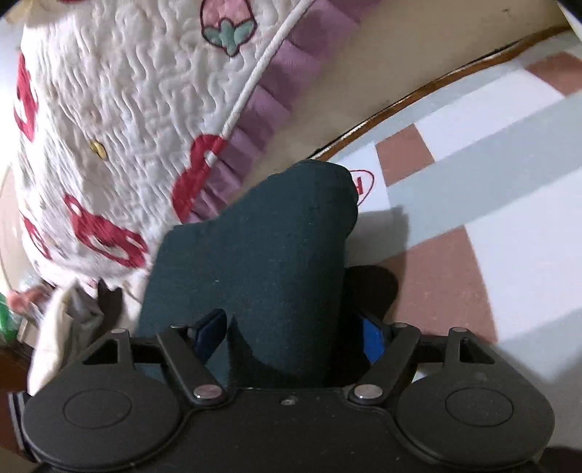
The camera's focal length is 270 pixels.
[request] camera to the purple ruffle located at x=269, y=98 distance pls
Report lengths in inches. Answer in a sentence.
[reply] The z-distance from the camera to the purple ruffle located at x=269, y=98 is 10.0 inches.
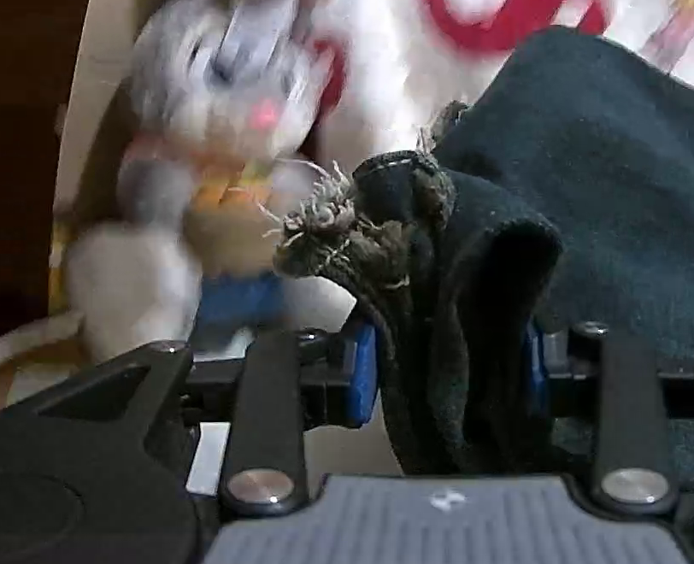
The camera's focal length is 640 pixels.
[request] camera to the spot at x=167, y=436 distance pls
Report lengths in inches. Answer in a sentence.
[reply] The z-distance from the camera to the spot at x=167, y=436 is 3.3 inches.
